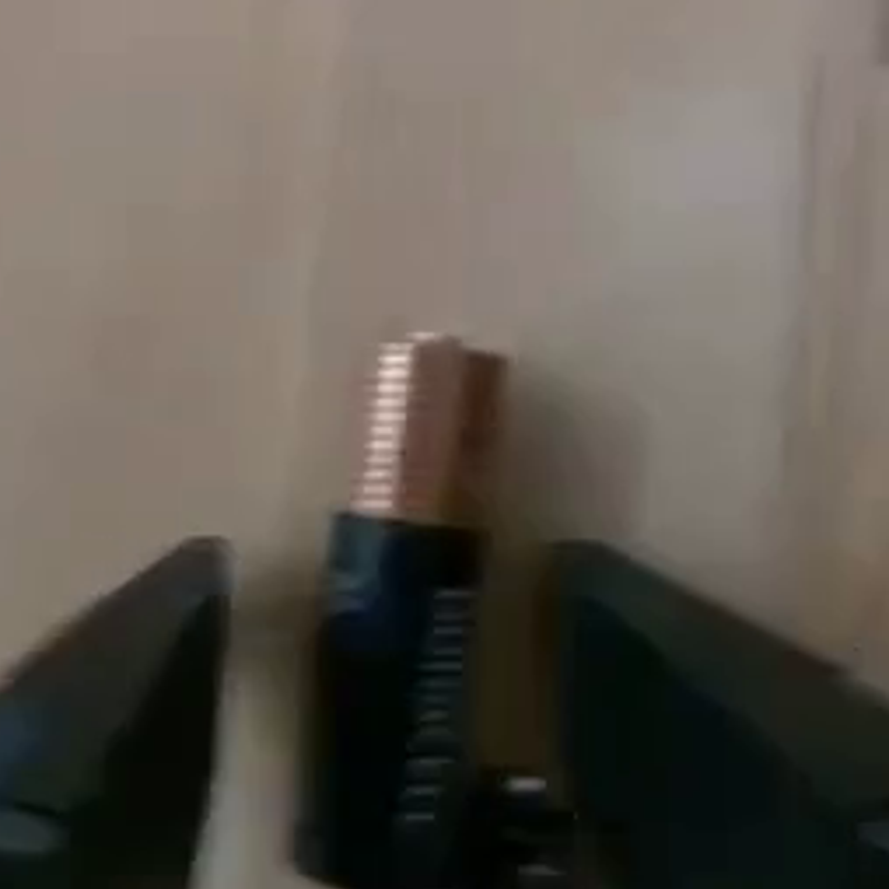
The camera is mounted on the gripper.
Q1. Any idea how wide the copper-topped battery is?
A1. Approximately 1.1 centimeters.

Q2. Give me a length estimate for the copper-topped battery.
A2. I'd guess 1.6 centimeters.

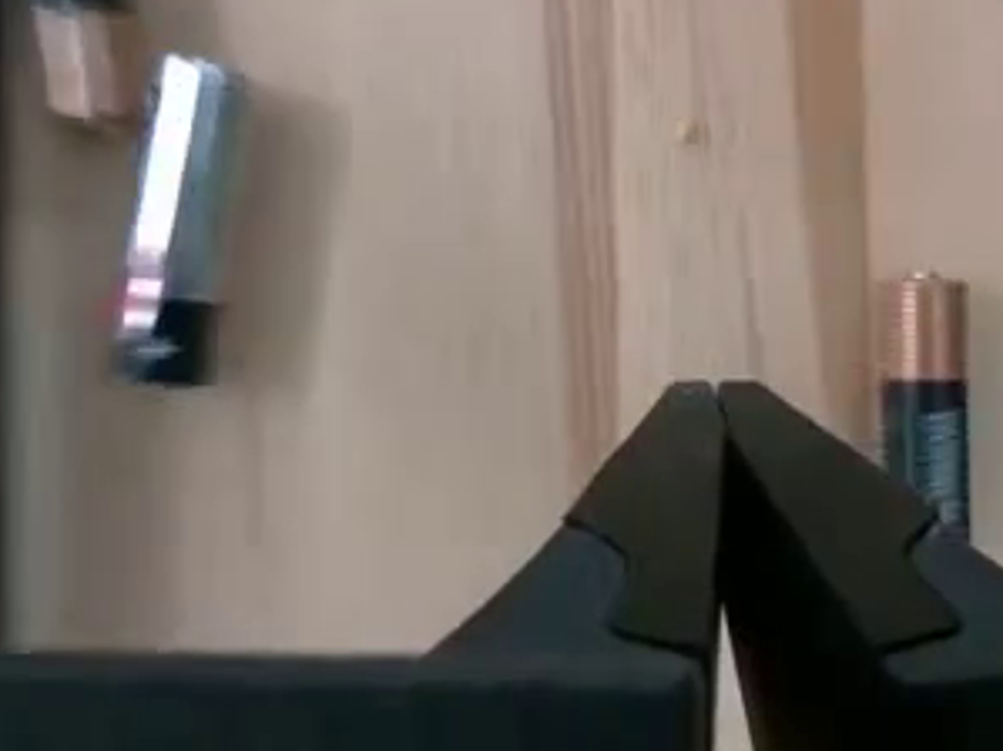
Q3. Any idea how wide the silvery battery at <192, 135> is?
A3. Approximately 1.3 centimeters.

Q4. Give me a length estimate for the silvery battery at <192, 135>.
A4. I'd guess 5.0 centimeters.

